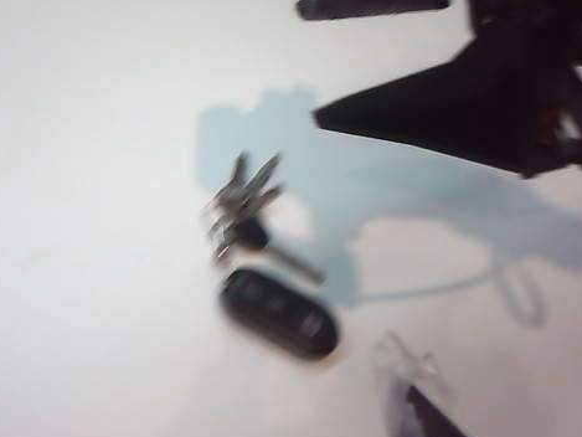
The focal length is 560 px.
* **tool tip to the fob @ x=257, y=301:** 216 mm
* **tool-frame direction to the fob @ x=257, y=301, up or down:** down
